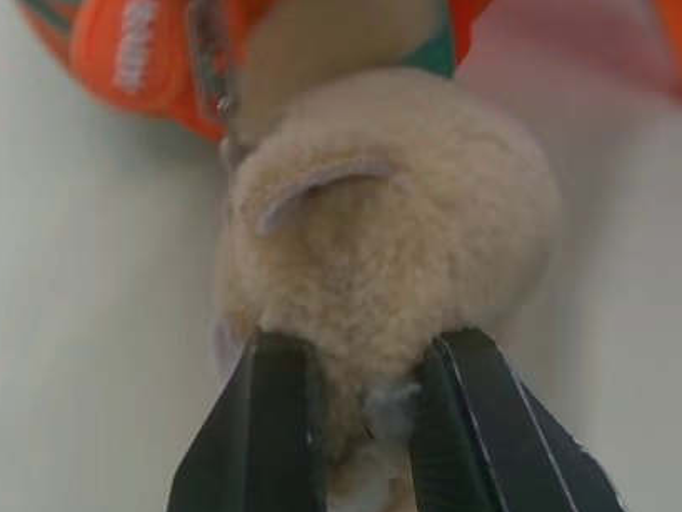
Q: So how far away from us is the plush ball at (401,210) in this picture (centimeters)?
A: 8.6 cm.
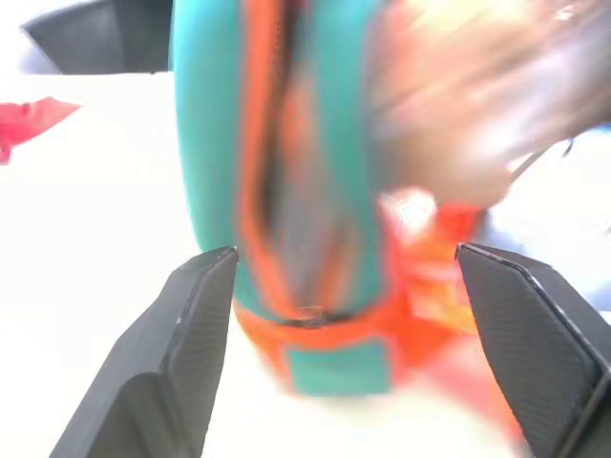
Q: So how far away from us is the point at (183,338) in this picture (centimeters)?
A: 6.3 cm.
